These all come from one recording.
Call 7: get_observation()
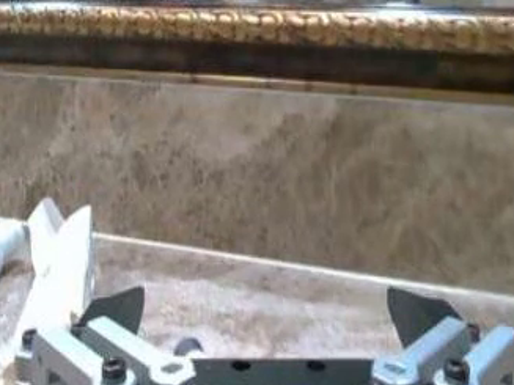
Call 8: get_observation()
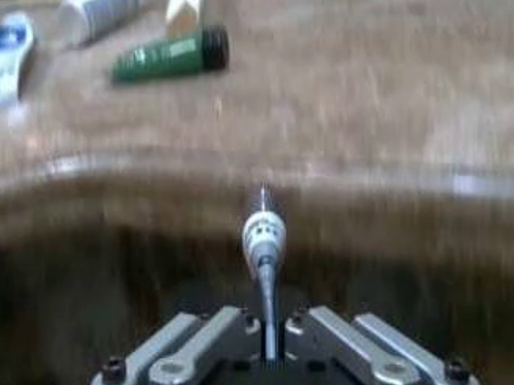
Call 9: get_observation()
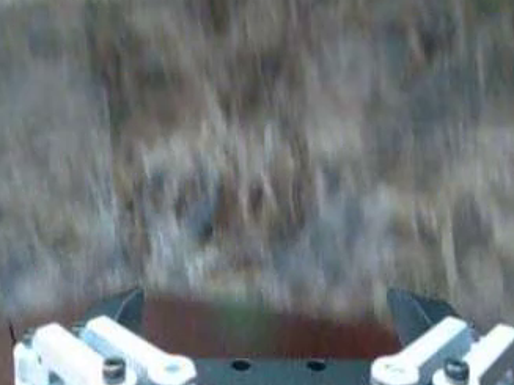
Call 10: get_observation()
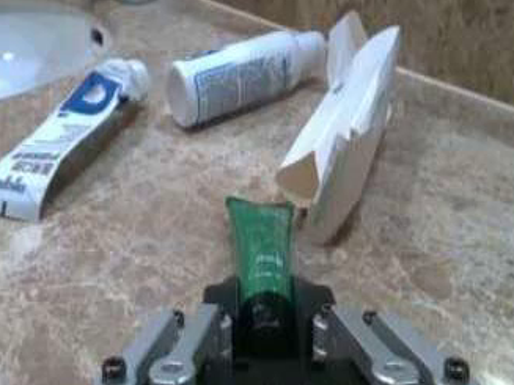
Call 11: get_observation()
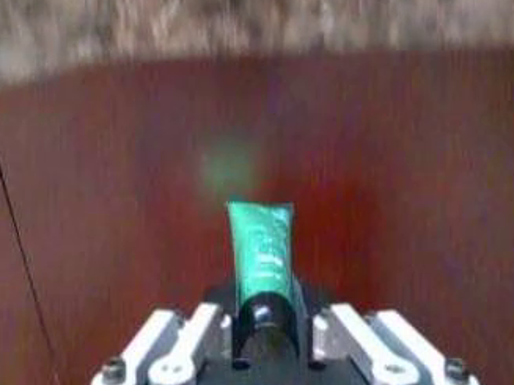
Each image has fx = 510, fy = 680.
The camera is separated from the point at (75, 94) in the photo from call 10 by 14.5 inches.
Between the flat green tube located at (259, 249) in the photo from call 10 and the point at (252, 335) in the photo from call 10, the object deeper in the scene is the flat green tube located at (259, 249) in the photo from call 10.
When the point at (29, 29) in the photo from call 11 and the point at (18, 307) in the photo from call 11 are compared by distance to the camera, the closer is the point at (29, 29) in the photo from call 11.
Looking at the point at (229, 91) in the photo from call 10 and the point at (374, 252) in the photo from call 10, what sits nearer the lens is the point at (374, 252) in the photo from call 10.
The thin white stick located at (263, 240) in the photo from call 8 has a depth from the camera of 8.4 inches.
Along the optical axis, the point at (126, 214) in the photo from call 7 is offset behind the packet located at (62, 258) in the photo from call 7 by 4.9 inches.
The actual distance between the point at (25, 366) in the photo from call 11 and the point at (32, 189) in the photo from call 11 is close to 8.6 inches.
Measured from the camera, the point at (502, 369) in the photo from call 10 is 8.3 inches away.
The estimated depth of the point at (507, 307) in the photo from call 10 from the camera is 9.3 inches.
